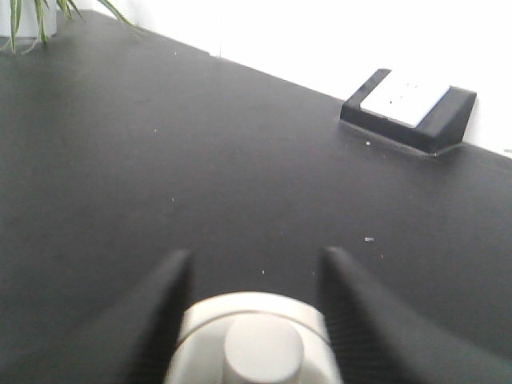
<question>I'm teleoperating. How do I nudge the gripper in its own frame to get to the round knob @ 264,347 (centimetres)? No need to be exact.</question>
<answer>0 centimetres to the right, 1 centimetre down, 2 centimetres back</answer>
